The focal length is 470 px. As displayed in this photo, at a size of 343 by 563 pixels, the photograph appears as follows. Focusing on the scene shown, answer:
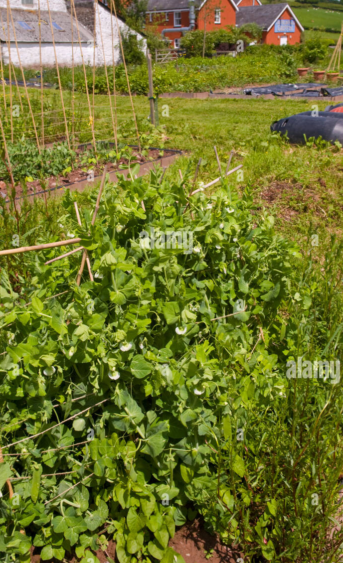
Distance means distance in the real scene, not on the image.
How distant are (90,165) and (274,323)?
486 cm

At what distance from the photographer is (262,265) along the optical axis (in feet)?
8.11

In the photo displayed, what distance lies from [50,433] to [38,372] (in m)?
0.27

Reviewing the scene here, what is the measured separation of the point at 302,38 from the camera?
130 feet

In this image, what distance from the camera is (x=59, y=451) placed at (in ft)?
6.15

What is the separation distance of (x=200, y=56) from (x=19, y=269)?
26.8m

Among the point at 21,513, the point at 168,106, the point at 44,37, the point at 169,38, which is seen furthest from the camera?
the point at 169,38

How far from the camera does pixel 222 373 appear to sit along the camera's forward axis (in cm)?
202

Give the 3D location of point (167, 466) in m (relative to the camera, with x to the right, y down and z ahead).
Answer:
(-0.02, 0.74, 1.90)

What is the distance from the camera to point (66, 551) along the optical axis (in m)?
1.94

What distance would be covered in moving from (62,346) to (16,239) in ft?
5.52

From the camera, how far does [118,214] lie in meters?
2.16

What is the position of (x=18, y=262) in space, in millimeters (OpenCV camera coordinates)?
(-1059, -133, 3234)

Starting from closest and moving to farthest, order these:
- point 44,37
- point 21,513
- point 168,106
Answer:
point 21,513 < point 168,106 < point 44,37

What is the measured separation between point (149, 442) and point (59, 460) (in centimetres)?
40

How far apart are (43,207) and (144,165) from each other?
289 centimetres

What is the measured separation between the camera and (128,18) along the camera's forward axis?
2976 centimetres

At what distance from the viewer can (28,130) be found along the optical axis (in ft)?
25.1

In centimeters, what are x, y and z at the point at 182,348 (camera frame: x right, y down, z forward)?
(5, 28, 199)

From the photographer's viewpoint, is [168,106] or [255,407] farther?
[168,106]

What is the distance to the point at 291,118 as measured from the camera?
738cm

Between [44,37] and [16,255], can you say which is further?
[44,37]

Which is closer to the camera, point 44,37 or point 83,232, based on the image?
point 83,232
